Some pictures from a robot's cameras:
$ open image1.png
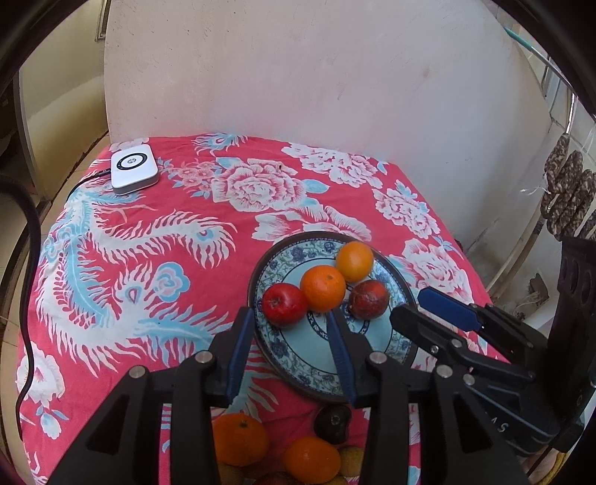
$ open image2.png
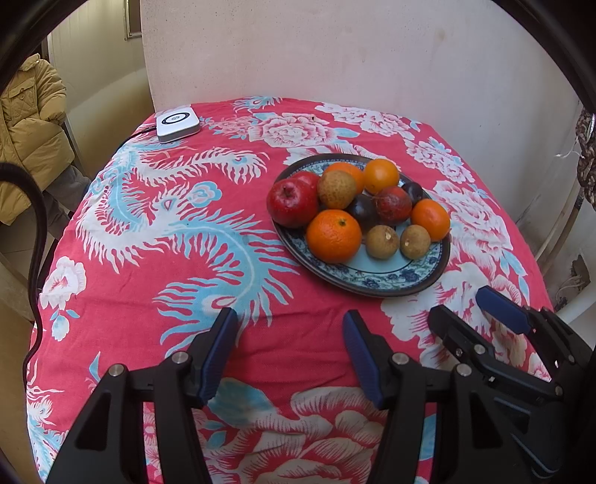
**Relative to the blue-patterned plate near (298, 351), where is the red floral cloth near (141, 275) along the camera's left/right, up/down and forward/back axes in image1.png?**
Left: 12.5 cm / up: 5.0 cm / forward: 0.7 cm.

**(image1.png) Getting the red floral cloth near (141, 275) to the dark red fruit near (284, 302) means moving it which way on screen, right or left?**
Right.

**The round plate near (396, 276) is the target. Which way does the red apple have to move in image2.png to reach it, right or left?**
Right.

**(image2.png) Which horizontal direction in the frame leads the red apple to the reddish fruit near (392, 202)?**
Right.

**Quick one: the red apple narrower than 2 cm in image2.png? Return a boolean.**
False

